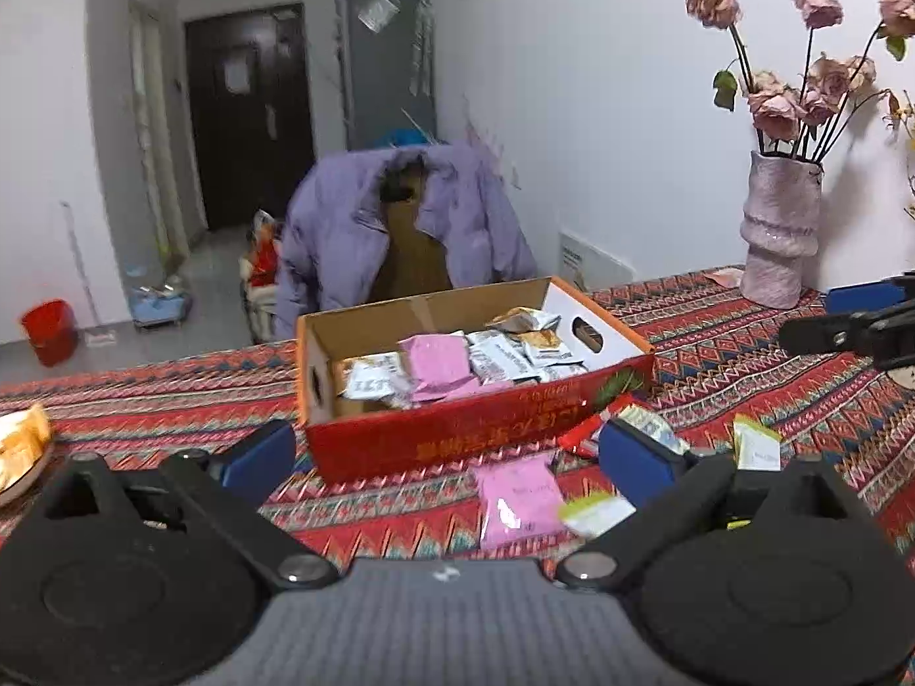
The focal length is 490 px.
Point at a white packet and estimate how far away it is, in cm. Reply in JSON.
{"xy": [494, 359], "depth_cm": 54.9}
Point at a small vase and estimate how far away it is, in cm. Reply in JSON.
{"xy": [783, 205], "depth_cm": 59.4}
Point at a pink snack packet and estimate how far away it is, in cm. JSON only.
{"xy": [520, 493], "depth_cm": 35.8}
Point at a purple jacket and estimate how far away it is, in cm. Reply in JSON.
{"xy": [334, 244], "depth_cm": 122.4}
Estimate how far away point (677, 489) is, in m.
0.080
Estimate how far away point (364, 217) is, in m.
1.206
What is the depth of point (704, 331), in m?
0.616
